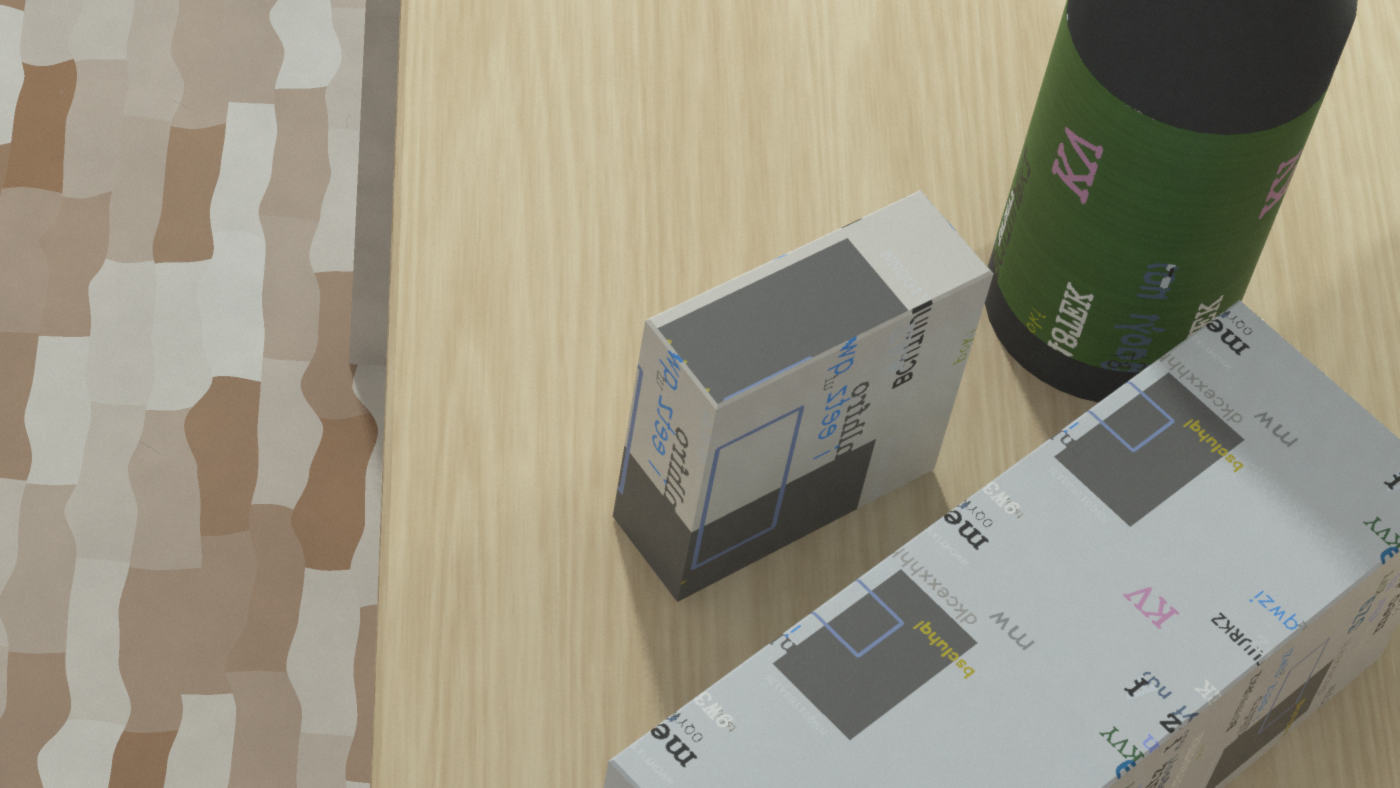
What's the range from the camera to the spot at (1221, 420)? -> 78.4 centimetres
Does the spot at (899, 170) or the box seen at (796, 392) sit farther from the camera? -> The spot at (899, 170)
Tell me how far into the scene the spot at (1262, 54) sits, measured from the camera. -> 77.1 centimetres
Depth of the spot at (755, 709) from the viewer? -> 72.2 centimetres
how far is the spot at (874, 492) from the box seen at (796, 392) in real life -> 7.8 centimetres
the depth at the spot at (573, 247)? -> 88.8 centimetres
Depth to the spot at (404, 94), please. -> 91.3 centimetres
